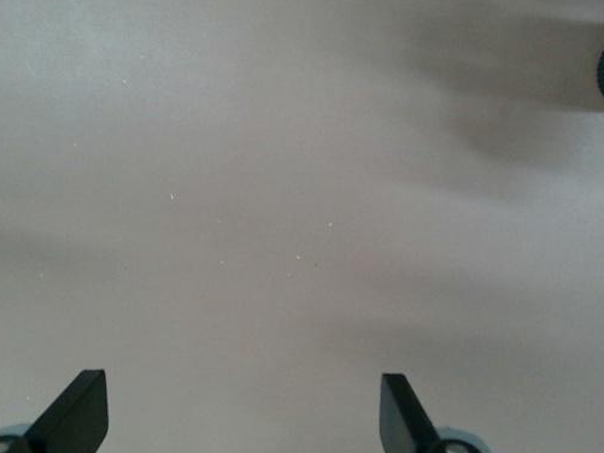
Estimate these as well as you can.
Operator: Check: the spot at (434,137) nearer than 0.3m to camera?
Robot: No.
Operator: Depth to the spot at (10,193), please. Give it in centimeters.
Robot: Around 54.6cm.
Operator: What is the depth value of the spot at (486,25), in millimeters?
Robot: I'd estimate 523mm.
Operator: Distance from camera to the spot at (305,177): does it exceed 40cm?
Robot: Yes.
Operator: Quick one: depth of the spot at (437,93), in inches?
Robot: Close to 21.1in.
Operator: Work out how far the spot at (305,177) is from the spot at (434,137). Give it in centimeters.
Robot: The distance is about 15.6cm.
